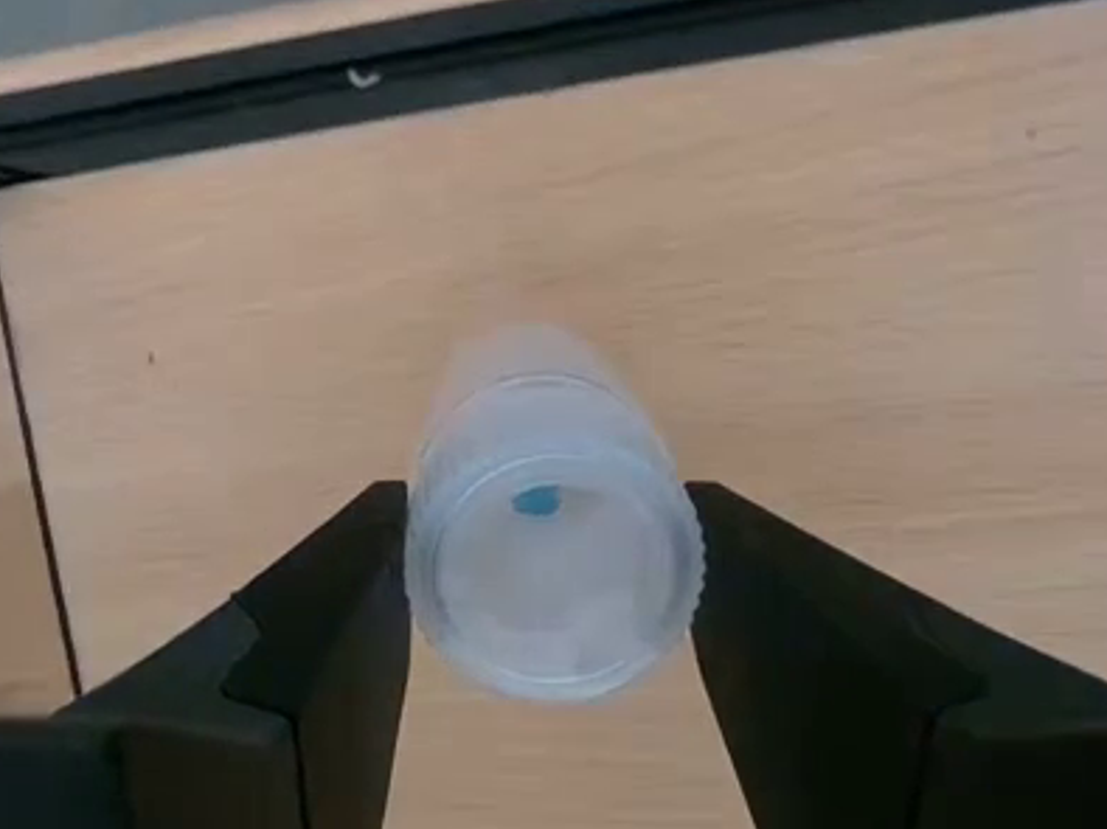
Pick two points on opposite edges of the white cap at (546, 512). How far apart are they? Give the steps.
True size ≈ 2.8 cm
Edges: (411, 512), (692, 512)
Size in pixels = 692 - 411 = 281 px
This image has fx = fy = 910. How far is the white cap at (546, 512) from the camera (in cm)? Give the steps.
Depth = focal length × true size / size in pixels = 910 × 2.8 / 281 = 9.1 cm
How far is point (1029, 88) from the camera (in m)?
0.134
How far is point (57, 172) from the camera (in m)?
0.150
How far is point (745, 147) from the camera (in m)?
0.137
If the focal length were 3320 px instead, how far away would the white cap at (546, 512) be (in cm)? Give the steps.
Depth = focal length × true size / size in pixels = 3320 × 2.8 / 281 = 33.1 cm
